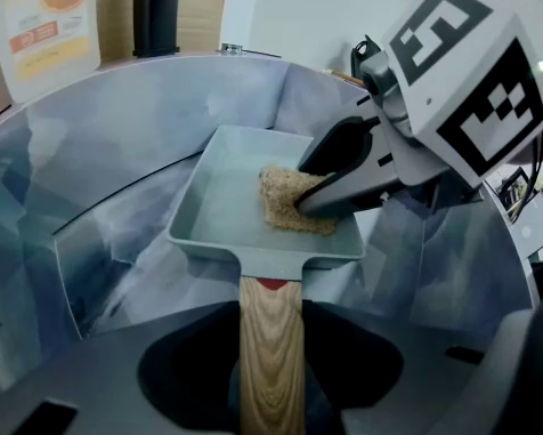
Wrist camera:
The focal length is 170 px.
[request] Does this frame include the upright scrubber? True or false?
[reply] false
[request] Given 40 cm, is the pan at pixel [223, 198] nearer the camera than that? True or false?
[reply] true
